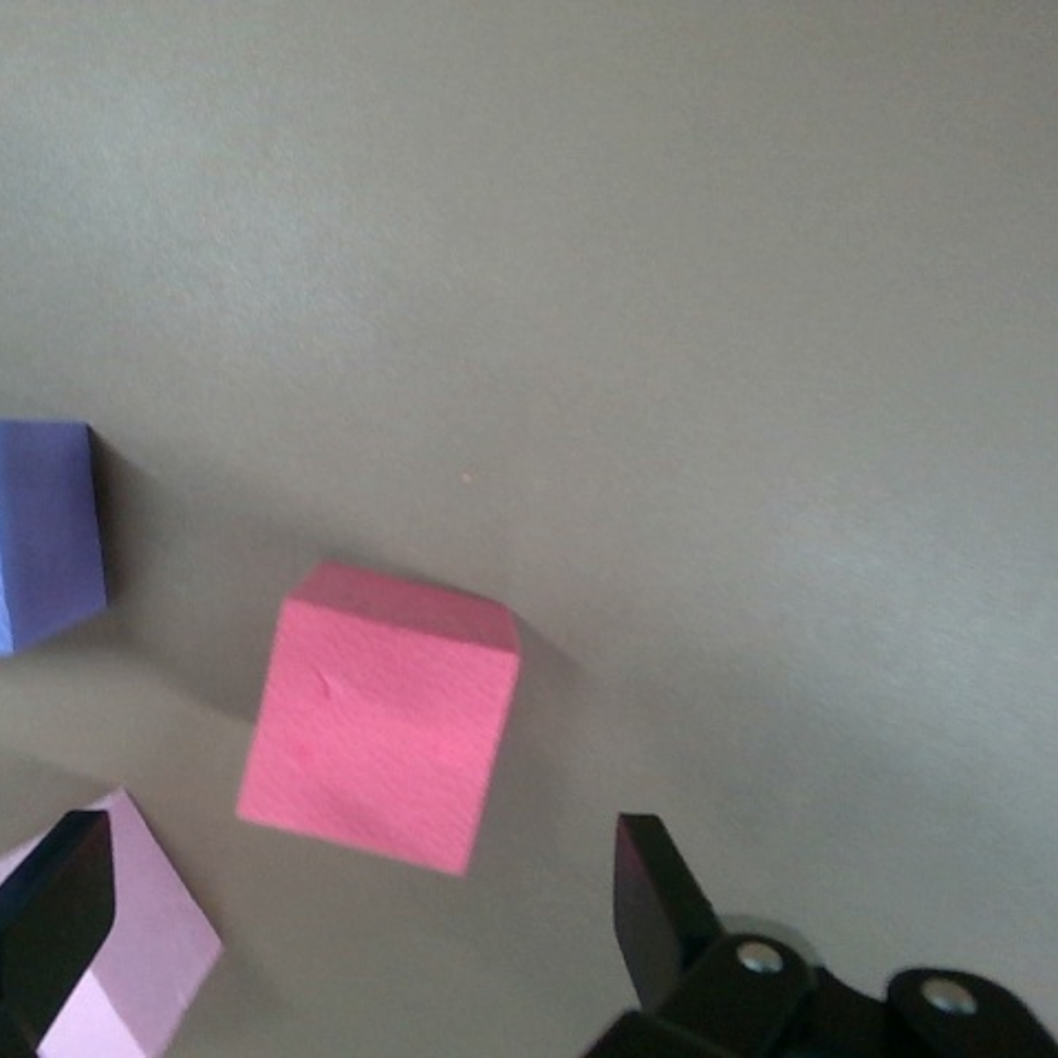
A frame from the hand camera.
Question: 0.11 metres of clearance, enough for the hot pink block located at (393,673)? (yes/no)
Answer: Yes

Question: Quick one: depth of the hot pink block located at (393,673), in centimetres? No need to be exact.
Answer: About 21 centimetres

